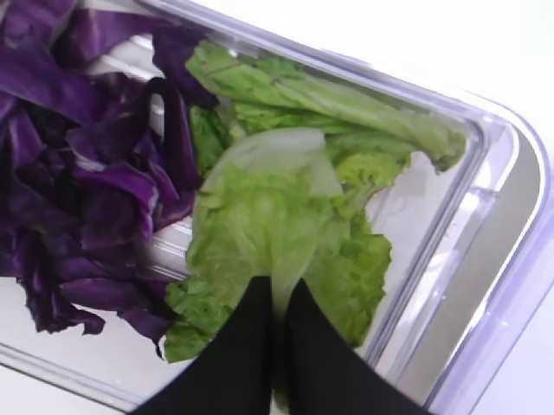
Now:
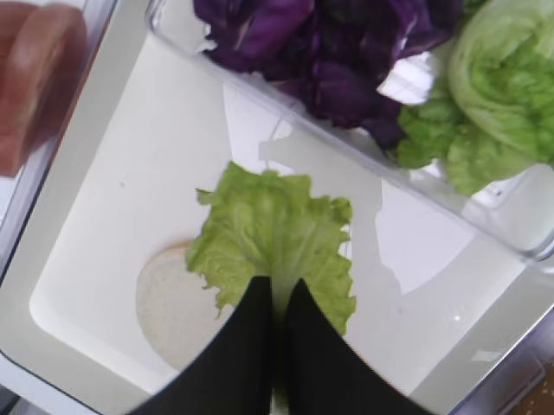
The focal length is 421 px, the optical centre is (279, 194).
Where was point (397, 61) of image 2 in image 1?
[162, 230]
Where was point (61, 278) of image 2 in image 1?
out of view
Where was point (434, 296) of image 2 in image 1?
out of view
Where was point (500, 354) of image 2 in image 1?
out of view
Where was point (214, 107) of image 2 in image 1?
out of view
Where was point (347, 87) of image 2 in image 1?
[94, 283]
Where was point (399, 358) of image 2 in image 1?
out of view
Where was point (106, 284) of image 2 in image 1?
out of view
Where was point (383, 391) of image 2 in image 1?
on the gripper
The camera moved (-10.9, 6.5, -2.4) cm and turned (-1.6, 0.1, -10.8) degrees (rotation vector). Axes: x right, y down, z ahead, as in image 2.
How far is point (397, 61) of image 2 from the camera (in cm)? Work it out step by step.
Same point in image 1: (162, 230)
Lens distortion: small
With the camera's turn undone = (162, 230) rotated by (1.6, -0.1, 10.8) degrees = (158, 196)
Parallax in x = 158 − 397 = -239 px
Pixels from centre = 158 − 279 = -121 px
Depth = (focal length × move right − pixels from centre × move ahead) ÷ parallax = (421 × (-10.9) − (-121) × (-2.4)) ÷ (-239) = (-4588.9 − 290.4) ÷ (-239) = -4879.3 ÷ (-239) = 20.4 cm
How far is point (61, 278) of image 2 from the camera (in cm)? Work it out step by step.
Same point in image 1: out of view, so can't triangulate
Estimated depth ≈ 27.2 cm
